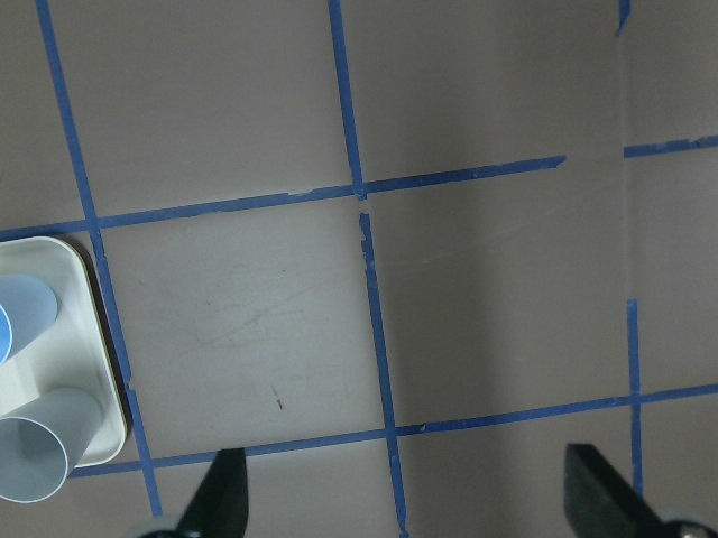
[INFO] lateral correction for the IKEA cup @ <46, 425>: left
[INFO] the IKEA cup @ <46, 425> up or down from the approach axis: down
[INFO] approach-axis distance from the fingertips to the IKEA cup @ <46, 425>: 25.1 centimetres
